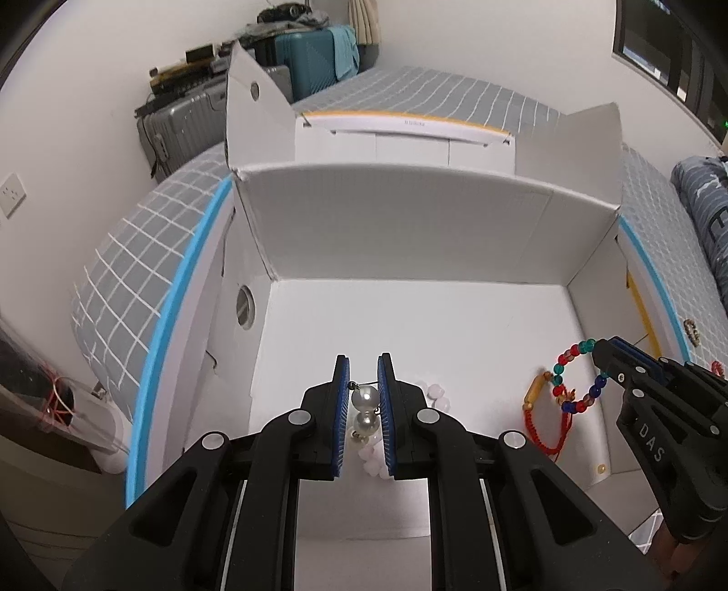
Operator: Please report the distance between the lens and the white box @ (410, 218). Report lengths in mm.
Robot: approximately 201 millimetres
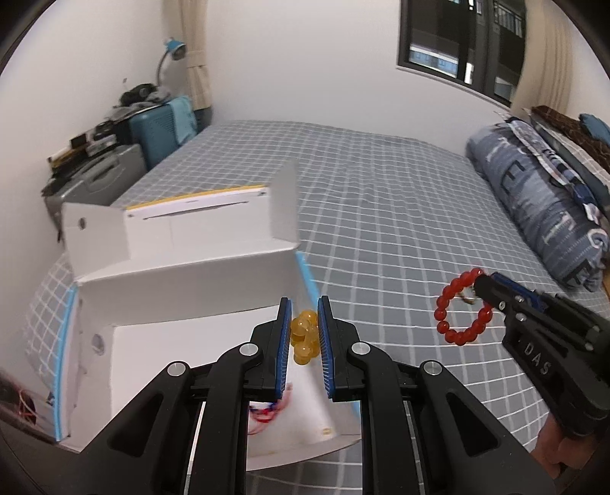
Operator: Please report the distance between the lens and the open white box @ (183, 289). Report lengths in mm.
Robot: approximately 284 millimetres
